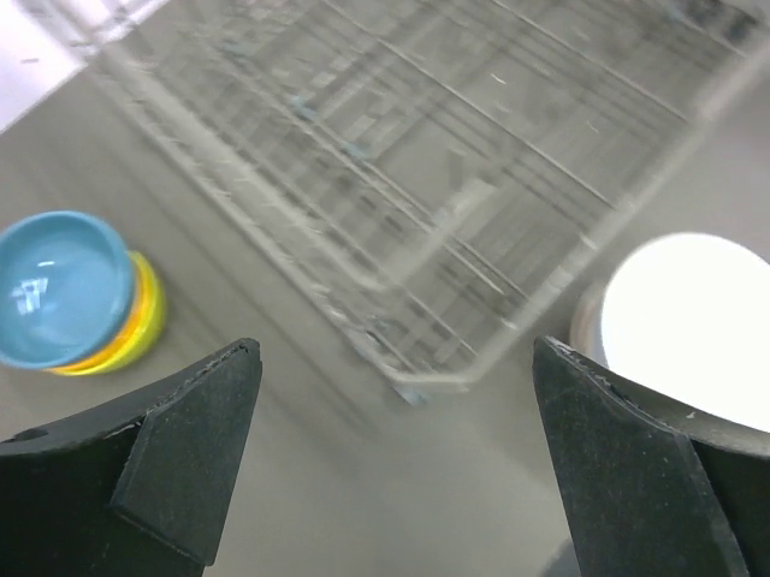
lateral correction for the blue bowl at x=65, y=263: left
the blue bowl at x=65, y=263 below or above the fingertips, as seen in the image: above
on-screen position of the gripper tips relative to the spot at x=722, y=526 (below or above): above
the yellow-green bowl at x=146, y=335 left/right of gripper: left
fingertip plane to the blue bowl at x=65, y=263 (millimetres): 170
